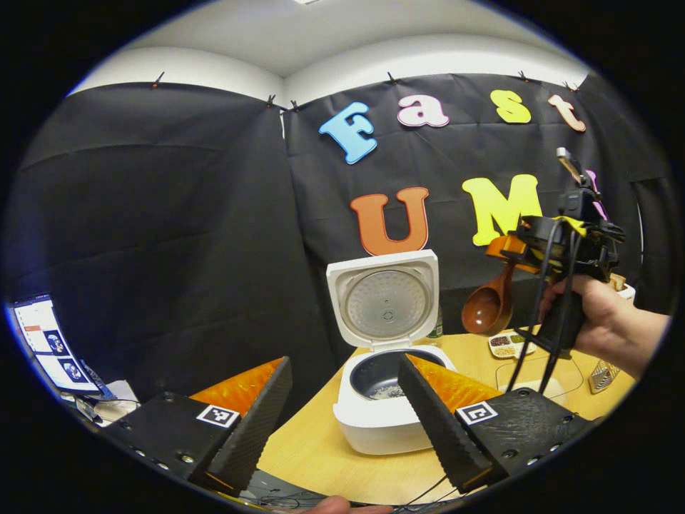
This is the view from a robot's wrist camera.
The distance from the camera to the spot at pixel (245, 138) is thirty inches.
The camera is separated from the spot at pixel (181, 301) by twenty-three inches.
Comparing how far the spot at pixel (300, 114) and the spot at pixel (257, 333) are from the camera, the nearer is the spot at pixel (257, 333).
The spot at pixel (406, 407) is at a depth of ten inches.
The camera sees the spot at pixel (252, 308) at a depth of thirty inches.
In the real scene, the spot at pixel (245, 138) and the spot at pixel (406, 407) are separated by forty-three inches, point to point.
